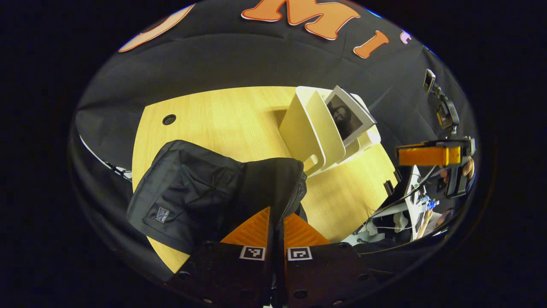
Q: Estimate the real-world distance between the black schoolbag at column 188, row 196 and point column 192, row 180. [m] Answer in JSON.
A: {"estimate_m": 0.045}
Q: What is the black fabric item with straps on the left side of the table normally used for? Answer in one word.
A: Carrying
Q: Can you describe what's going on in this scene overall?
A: A wide-angle camera looks down on a light wooden table with a black bag on the left and a pale upright holder containing a dark picture or cover on the right. Dark cloth hangs behind the table with large orange letters on it, and some cluttered equipment sits at the right edge. The gripper's orange fingers, with square black-and-white markers below them, reach in from the bottom.
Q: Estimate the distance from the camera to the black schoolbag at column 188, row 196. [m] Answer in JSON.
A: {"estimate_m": 0.254}
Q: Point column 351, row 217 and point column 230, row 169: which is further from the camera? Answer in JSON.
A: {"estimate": "point column 351, row 217"}
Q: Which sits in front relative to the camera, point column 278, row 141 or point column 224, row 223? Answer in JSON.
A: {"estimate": "point column 224, row 223"}
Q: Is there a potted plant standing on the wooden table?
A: No, there is no potted plant on the table.
